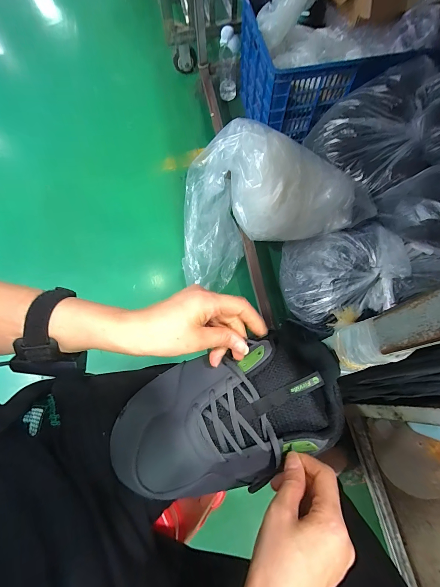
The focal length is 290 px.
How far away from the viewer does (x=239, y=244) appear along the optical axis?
85.7cm

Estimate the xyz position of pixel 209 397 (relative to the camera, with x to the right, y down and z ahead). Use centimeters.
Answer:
(-1.1, 11.3, 31.0)

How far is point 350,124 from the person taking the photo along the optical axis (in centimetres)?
84.9

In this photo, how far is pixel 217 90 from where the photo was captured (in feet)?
4.146

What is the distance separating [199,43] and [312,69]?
2.106 ft

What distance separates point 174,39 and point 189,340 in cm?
143.3

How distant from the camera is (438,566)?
22.89 inches

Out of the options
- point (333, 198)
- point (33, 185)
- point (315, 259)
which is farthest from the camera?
point (33, 185)

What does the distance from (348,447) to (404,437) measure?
0.421ft

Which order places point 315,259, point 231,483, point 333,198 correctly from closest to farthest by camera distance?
1. point 231,483
2. point 333,198
3. point 315,259

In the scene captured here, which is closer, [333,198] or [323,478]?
[323,478]

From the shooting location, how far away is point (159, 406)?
32.2cm

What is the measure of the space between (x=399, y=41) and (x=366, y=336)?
3.502ft

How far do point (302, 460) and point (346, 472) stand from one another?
53.2 cm

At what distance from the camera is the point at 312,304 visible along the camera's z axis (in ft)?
2.548

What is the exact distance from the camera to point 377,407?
1.726 feet

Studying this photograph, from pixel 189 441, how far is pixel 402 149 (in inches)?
38.07

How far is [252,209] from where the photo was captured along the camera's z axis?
726mm

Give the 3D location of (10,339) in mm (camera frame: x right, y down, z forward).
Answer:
(-191, 42, 261)

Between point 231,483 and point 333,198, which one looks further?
point 333,198

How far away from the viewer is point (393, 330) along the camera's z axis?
215 mm

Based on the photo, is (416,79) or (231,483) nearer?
(231,483)

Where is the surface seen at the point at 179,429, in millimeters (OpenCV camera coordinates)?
(-43, 143, 301)
